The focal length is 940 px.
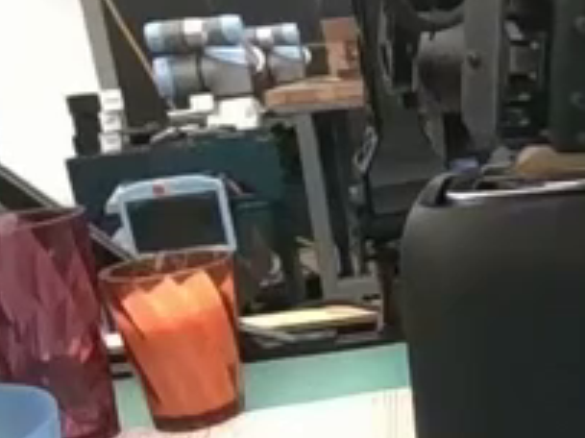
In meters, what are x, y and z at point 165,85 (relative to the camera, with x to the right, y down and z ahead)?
(-0.369, -0.409, 3.178)

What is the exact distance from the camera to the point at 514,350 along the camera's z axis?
372 mm

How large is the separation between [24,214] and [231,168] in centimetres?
218.8

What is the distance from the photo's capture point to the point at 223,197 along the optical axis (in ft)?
9.308

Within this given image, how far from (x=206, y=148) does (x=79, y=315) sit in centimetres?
225.6

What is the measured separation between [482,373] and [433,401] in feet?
0.095

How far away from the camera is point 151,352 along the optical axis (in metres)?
0.676

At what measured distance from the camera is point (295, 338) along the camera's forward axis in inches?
31.06

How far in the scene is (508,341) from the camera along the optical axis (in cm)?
37.2

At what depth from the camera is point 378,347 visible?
2.553ft

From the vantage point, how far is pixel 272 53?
3.196m

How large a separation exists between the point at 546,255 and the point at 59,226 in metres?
0.397

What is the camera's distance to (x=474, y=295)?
374mm

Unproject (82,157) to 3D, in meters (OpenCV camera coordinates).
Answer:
(-0.588, -0.169, 3.015)

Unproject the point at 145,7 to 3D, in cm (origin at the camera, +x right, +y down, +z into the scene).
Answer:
(-51.8, -78.8, 389.9)

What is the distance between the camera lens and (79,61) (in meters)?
4.962
